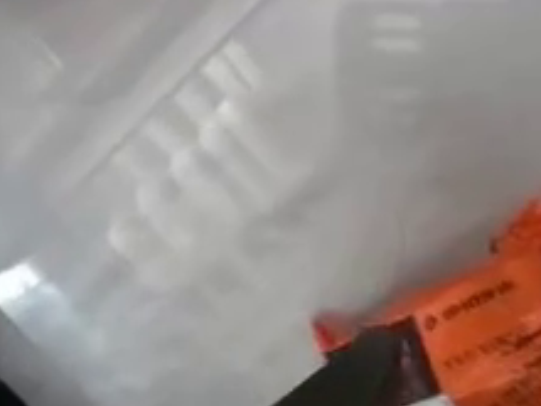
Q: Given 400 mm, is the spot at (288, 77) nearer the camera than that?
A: Yes
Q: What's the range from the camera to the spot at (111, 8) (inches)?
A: 6.8
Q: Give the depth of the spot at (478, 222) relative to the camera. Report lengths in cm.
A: 16.0
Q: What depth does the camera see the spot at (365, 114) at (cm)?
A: 16.1
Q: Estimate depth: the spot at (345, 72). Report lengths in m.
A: 0.160
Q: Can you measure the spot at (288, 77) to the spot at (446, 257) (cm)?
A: 4.9
